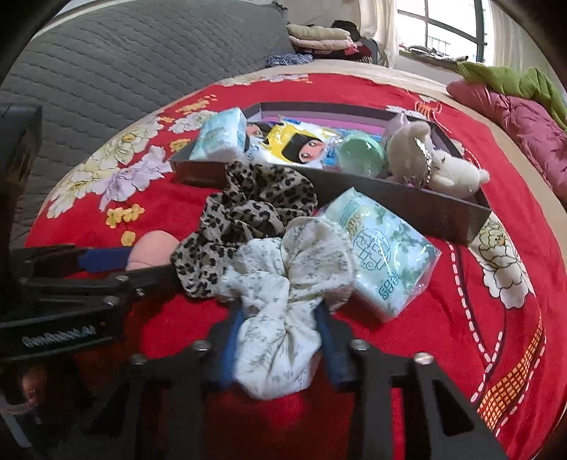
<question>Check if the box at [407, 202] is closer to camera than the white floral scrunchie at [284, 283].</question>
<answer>No.</answer>
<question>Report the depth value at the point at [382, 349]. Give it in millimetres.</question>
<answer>~102 mm.</answer>
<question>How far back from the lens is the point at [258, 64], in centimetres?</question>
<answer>~91.4 cm.</answer>
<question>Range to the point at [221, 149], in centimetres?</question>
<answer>~18.6 cm.</answer>
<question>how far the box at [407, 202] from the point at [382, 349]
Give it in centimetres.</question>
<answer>~9.9 cm.</answer>
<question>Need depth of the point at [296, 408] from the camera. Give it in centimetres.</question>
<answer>~8.7 cm.</answer>
